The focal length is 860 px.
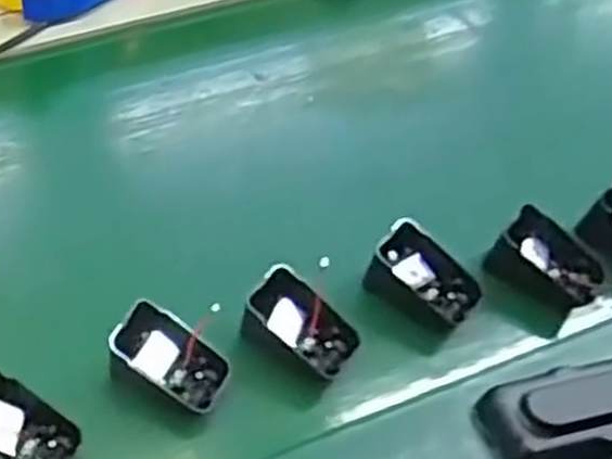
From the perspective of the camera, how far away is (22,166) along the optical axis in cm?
61.0

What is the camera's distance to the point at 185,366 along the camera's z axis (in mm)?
518

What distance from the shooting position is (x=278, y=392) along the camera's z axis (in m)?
0.53

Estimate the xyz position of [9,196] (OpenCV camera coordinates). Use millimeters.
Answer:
(-211, -24, 590)

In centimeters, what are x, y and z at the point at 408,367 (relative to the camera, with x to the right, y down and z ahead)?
(5.7, 8.7, 59.3)

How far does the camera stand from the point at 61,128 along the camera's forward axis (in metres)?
0.66

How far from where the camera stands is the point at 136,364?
507 millimetres

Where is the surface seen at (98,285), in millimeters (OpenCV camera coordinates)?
(-136, 37, 557)

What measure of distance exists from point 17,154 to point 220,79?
0.20 metres

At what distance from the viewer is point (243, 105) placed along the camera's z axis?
727 mm

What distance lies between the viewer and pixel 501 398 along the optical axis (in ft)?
1.83

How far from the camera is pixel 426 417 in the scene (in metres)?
0.56

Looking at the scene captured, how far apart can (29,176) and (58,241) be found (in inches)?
2.37

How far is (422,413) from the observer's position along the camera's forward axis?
0.56m
